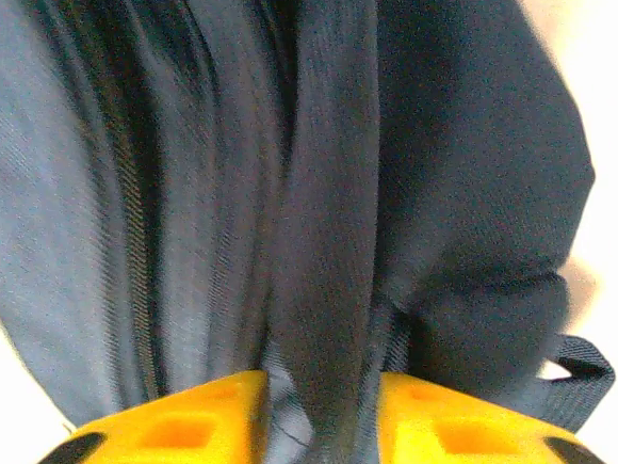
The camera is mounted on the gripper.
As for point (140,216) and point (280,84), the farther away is point (140,216).
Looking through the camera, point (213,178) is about 12 cm away.
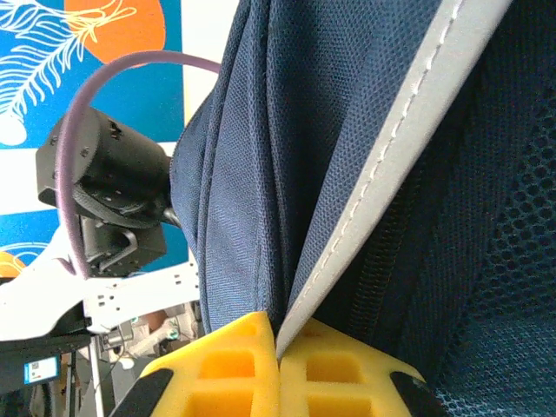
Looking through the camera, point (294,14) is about 8 cm away.
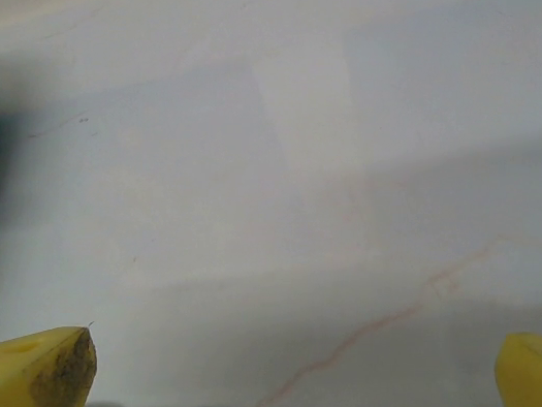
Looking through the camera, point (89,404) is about 15 cm away.
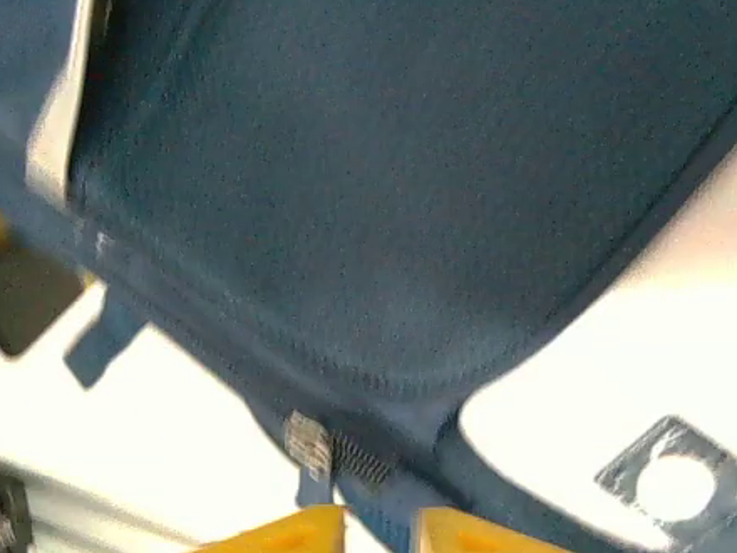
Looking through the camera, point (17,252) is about 20 cm away.
